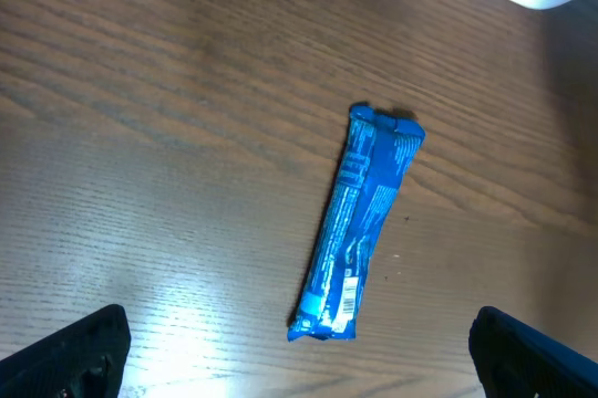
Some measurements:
- Sideways, where's the long blue foil bar at (387,137) compared to the fingertips in centimeters?
- Close to 6.7 centimetres right.
- Robot, how far forward along the gripper's axis is the long blue foil bar at (387,137) from your fingertips in centimeters?
- 19.2 centimetres ahead.
